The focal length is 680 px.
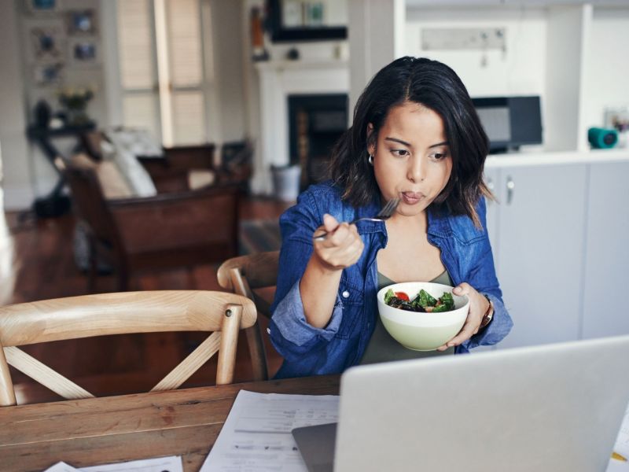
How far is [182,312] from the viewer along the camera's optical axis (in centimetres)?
121

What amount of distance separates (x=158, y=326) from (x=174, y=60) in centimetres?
728

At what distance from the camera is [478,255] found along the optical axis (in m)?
1.35

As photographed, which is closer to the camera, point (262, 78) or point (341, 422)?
point (341, 422)

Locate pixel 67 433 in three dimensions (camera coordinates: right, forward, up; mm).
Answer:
(-347, 956, -278)

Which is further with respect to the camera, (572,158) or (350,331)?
(572,158)

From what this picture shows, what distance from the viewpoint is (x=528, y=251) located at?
2711 mm

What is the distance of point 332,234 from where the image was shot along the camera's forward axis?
893 millimetres

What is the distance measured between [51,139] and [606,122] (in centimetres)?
613

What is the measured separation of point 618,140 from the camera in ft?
9.52

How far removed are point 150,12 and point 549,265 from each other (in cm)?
638

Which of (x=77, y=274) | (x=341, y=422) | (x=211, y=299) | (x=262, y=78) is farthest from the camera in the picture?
(x=262, y=78)

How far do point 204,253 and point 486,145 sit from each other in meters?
2.76

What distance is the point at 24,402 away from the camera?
2.55 metres

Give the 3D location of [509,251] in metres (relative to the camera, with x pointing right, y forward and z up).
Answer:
(0.77, 2.69, -0.06)

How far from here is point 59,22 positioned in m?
7.50

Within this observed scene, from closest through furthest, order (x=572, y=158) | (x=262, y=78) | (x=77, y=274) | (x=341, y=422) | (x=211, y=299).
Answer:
1. (x=341, y=422)
2. (x=211, y=299)
3. (x=572, y=158)
4. (x=77, y=274)
5. (x=262, y=78)

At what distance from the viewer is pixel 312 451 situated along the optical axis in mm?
861

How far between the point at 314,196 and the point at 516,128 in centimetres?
180

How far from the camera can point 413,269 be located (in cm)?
128

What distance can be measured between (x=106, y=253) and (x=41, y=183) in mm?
4409

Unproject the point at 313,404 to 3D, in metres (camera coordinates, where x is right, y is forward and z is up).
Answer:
(0.00, 1.02, -0.25)

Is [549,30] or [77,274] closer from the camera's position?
[549,30]
